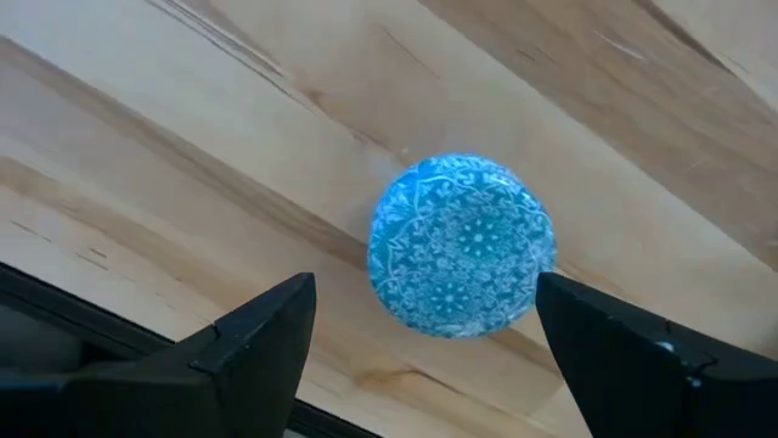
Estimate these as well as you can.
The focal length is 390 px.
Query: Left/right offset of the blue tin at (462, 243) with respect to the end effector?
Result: 1.1 centimetres right.
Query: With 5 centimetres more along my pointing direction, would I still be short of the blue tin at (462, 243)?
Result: Nope.
